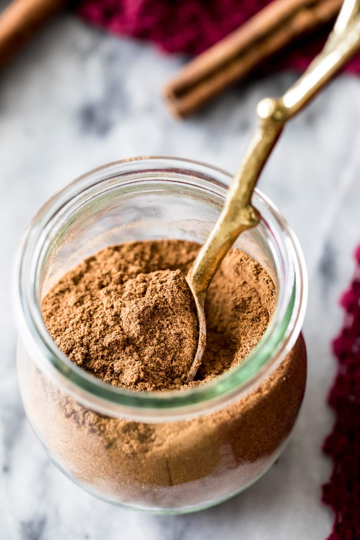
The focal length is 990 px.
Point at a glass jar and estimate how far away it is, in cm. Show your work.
Location: (168, 421)
Edges: (127, 160), (187, 511)
Span in the image = √((187 − 127)² + (511 − 160)²) = 356 px
Physical span ≈ 8.2 cm
Distance = focal length × physical span ÷ span in the image = 990 × 8.2 ÷ 356 = 22.8 cm
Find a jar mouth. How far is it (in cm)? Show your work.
Location: (153, 400)
Edges: (17, 266), (300, 329)
Span in the image = √((300 − 17)² + (329 − 266)²) = 290 px
Physical span ≈ 6.4 cm
Distance = focal length × physical span ÷ span in the image = 990 × 6.4 ÷ 290 = 21.8 cm
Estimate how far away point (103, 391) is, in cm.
20.5
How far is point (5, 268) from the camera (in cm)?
29.8
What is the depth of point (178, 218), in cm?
25.6
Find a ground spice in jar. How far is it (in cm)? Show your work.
Location: (178, 442)
Edges: (111, 248), (210, 496)
Span in the image = √((210 − 111)² + (496 − 248)²) = 267 px
Physical span ≈ 6.2 cm
Distance = focal length × physical span ÷ span in the image = 990 × 6.2 ÷ 267 = 23.0 cm
